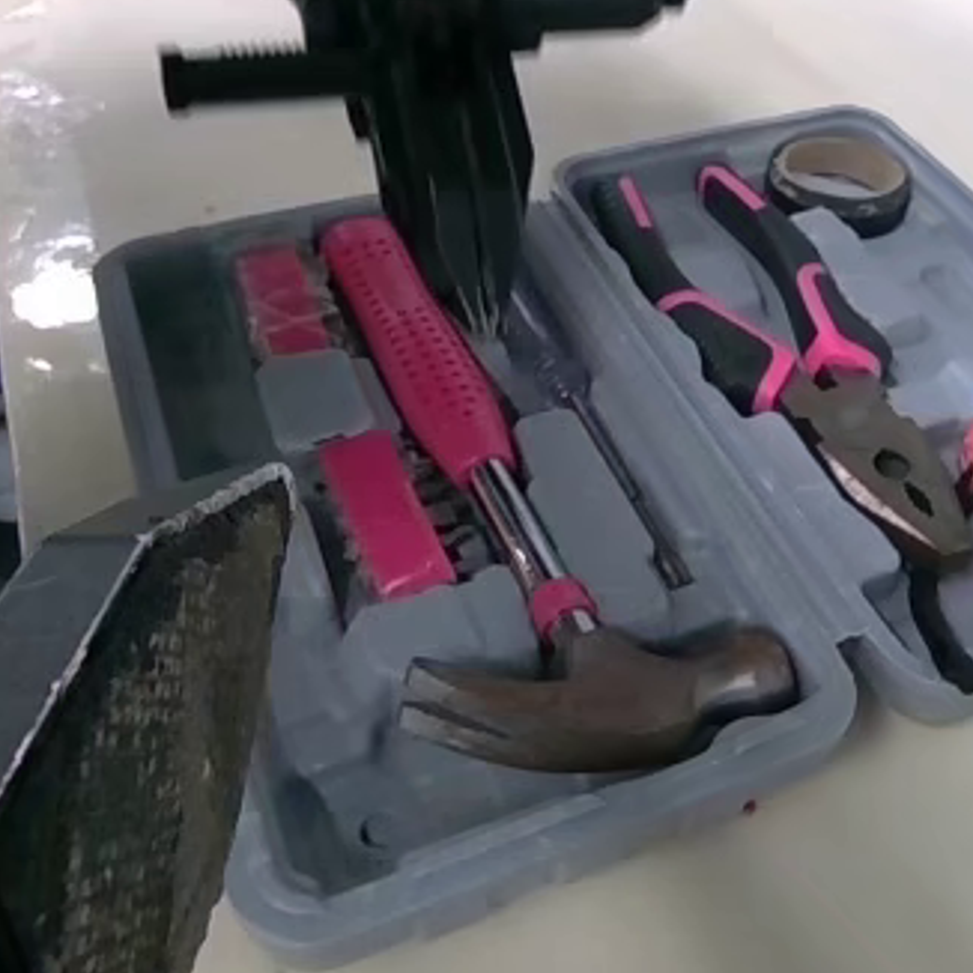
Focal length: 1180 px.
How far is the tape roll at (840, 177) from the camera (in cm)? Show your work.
True size ~ 4.3 cm
Edge pixels: (775, 153), (909, 204)
Size in the image = sqrt((909 - 775)**2 + (204 - 153)**2) = 143 px
Depth = focal length * true size / size in the image = 1180 * 4.3 / 143 = 35.5 cm
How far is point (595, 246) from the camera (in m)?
0.318
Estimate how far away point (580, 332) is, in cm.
29.8
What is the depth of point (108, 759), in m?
0.065
